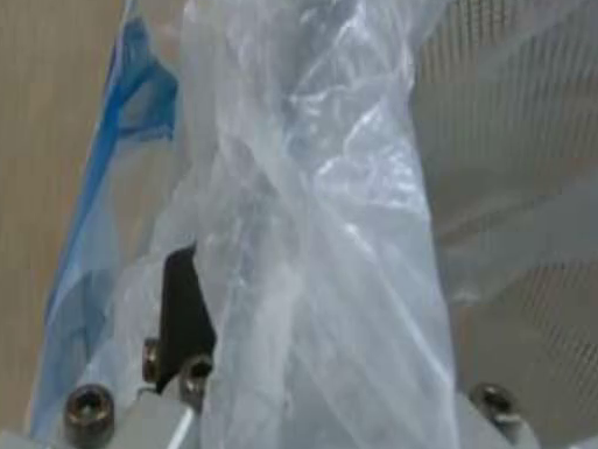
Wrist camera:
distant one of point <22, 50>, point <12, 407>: point <22, 50>
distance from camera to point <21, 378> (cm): 43.8
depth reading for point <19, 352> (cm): 44.3
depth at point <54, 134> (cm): 49.3
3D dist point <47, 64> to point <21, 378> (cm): 22.0
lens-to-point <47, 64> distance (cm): 50.4
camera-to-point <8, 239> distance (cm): 45.7
